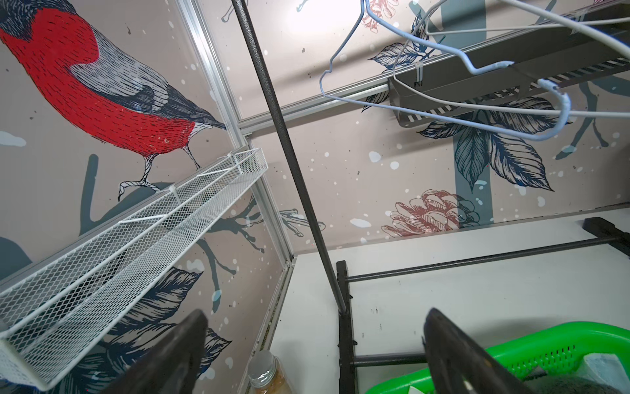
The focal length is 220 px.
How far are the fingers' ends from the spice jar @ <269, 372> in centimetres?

31.4 centimetres

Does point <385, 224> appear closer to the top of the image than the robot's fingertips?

yes

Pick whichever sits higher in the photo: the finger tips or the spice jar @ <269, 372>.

the finger tips

